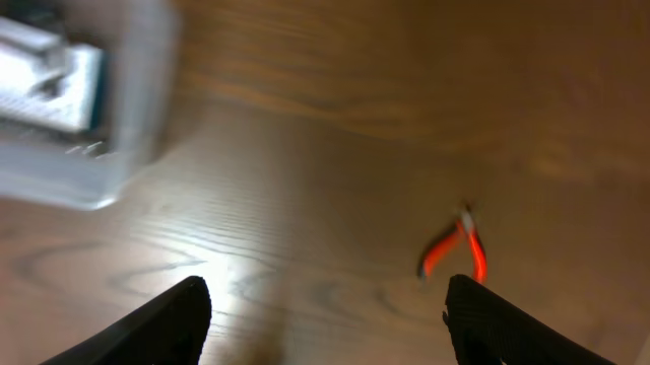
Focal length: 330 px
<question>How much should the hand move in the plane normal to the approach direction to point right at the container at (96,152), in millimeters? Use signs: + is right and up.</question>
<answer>-235, -43</answer>
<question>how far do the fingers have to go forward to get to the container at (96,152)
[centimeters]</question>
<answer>25</answer>
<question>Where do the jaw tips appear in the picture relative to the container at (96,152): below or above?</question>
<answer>below</answer>
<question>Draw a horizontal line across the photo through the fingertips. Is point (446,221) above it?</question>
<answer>yes</answer>
